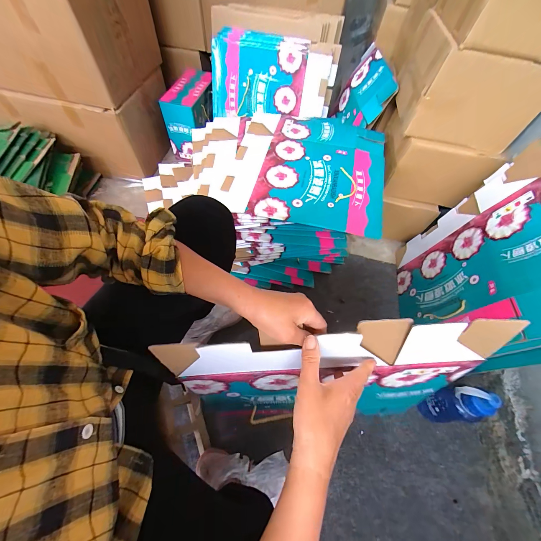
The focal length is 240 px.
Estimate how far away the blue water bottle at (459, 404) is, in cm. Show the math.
Edge pixels: (417, 405), (501, 403)
True size ≈ 21.1 cm
Size in the image = sqrt((501 - 417)^2 + (405 - 403)^2) = 84 px
Distance = focal length * true size / size in the image = 240 * 21.1 / 84 = 60.3 cm
